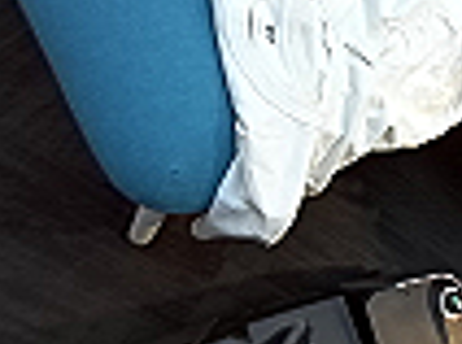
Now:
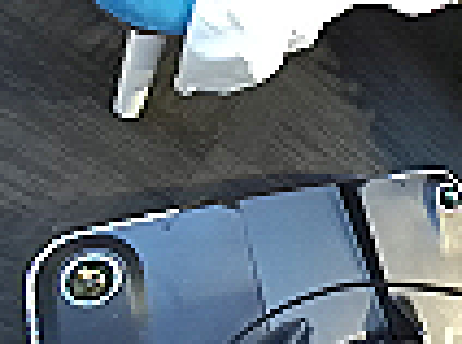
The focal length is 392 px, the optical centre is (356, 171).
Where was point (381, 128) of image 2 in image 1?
[385, 224]
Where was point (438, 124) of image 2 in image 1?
[440, 214]
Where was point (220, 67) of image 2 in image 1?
[236, 235]
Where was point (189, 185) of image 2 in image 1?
[198, 306]
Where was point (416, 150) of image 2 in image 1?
[420, 243]
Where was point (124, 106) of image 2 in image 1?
[138, 235]
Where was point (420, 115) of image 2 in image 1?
[423, 207]
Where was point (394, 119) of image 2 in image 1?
[398, 215]
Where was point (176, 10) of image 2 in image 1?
[199, 198]
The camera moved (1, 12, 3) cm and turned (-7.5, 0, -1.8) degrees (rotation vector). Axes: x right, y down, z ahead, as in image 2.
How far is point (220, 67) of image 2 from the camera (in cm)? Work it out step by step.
Match in image 1: (236, 235)
Lens distortion: small
Corrected for the turn = (236, 235) rotated by (7.5, 0, 1.8) degrees = (236, 179)
Shift in y = 179 - 67 = 112 px
Pixels from centre = 179 - 171 = 8 px
Depth = (focal length · move down - pixels from centre · move ahead) / shift = (392 · 12 - 8 · 3) / 112 = (4704 - 24) / 112 = 4680 / 112 = 41.8 cm
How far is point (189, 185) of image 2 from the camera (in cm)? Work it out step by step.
Match in image 1: (198, 306)
Lens distortion: small
Corrected for the turn = (198, 306) rotated by (7.5, 0, 1.8) degrees = (200, 246)
Shift in y = 246 - 185 = 61 px
Pixels from centre = 246 - 171 = 75 px
Depth = (focal length · move down - pixels from centre · move ahead) / shift = (392 · 12 - 75 · 3) / 61 = (4704 - 225) / 61 = 4479 / 61 = 73.4 cm
